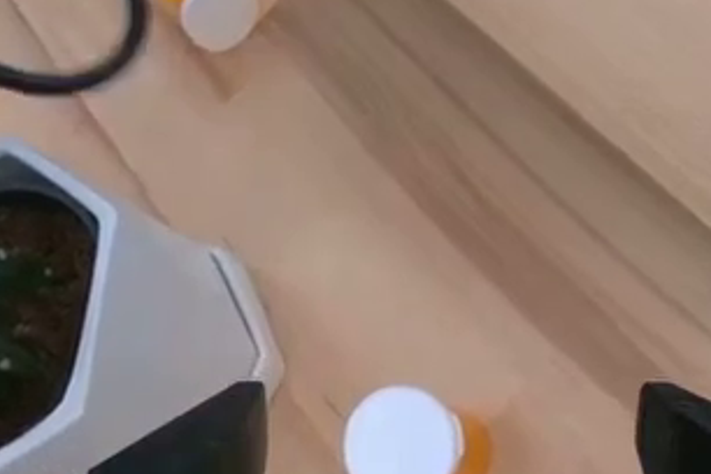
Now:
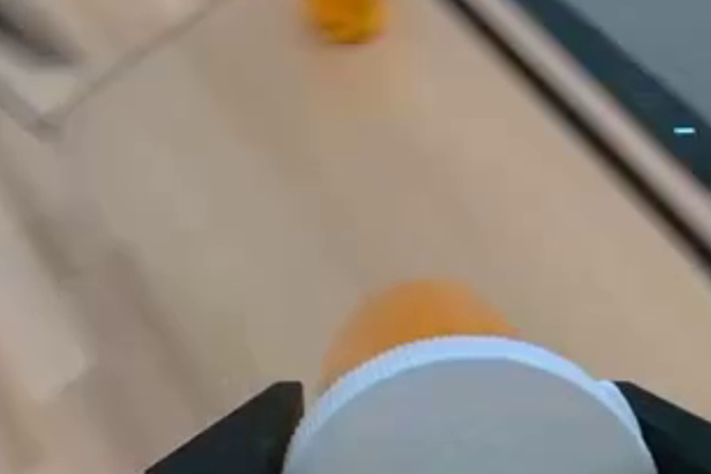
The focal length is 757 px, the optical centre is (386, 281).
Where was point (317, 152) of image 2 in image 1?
out of view
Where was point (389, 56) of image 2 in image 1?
out of view
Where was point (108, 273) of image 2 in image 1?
out of view
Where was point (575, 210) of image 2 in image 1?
out of view
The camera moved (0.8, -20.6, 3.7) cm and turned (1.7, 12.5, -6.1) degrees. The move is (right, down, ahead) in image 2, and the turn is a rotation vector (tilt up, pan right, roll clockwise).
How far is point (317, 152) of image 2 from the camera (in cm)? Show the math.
Same point in image 1: out of view, so can't triangulate
Depth ~ 35.8 cm
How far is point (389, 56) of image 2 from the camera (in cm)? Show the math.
Same point in image 1: out of view, so can't triangulate
Depth ~ 36.8 cm
